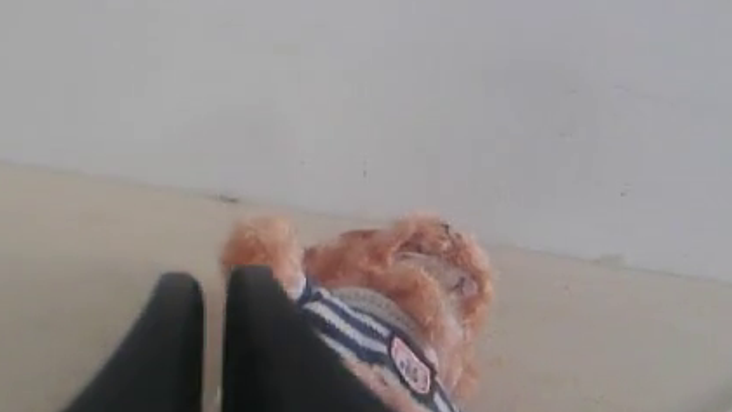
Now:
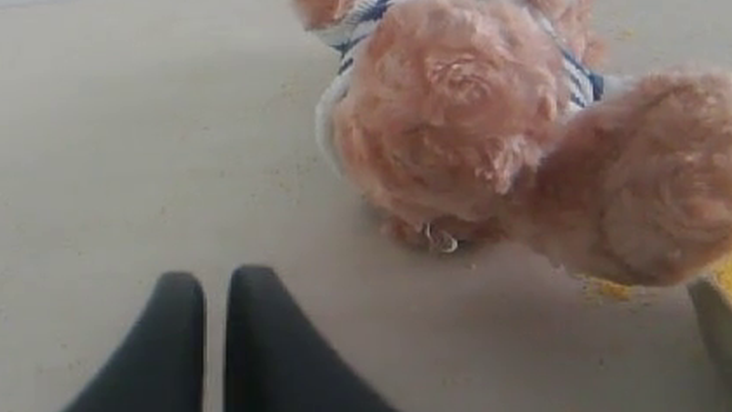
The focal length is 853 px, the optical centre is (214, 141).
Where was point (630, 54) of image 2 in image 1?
[499, 384]
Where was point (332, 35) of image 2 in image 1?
hidden
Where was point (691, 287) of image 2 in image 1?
out of view
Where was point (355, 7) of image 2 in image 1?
hidden
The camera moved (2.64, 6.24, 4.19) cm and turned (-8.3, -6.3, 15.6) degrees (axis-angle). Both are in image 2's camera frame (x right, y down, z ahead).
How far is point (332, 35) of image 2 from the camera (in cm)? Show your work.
Same point in image 1: hidden, so can't triangulate
Estimated depth ≈ 40.4 cm
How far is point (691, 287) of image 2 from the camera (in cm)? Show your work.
Same point in image 1: out of view, so can't triangulate
Estimated depth ≈ 28.6 cm
